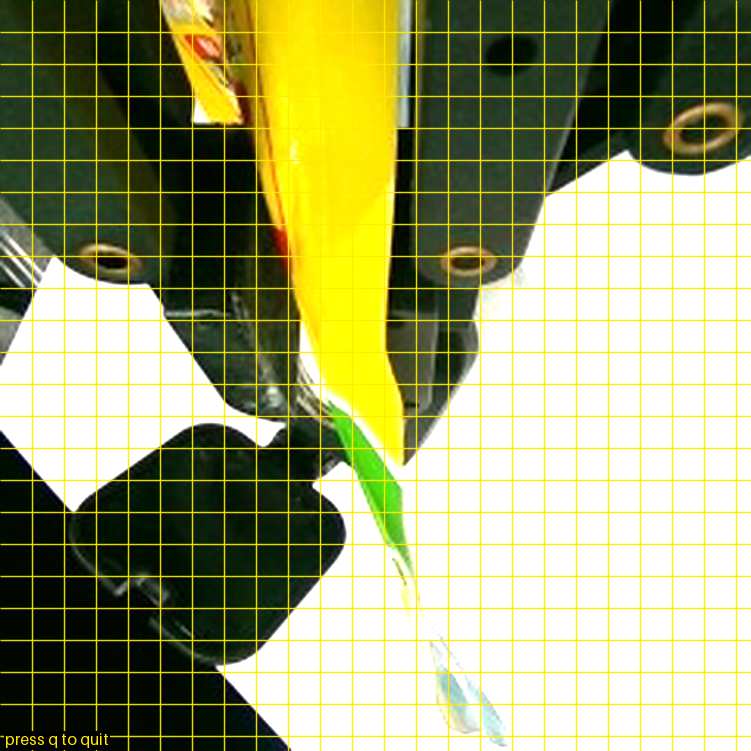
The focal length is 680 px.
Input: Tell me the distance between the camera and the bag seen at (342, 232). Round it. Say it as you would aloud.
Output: eight centimetres
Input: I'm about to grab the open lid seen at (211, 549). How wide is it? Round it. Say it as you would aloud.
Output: seven centimetres
